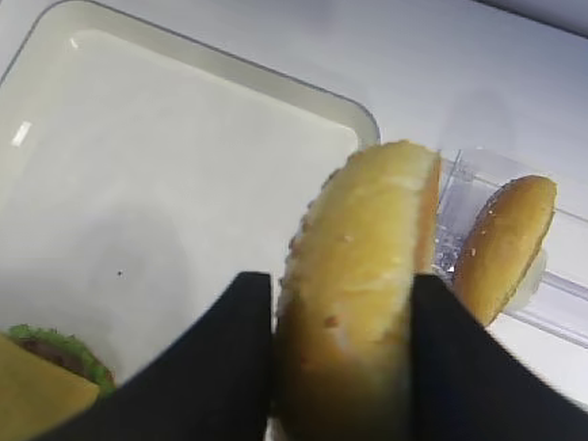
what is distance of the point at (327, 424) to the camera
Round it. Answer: The camera is 11 centimeters from the point at (327, 424).
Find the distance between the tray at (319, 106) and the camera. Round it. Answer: Around 45 centimeters.
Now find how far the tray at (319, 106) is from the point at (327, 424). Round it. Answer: Straight line: 36 centimeters.
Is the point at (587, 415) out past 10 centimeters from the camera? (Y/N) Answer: N.
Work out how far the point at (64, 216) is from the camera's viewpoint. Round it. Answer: Depth: 46 centimeters.
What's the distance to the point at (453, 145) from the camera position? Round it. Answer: Roughly 44 centimeters.
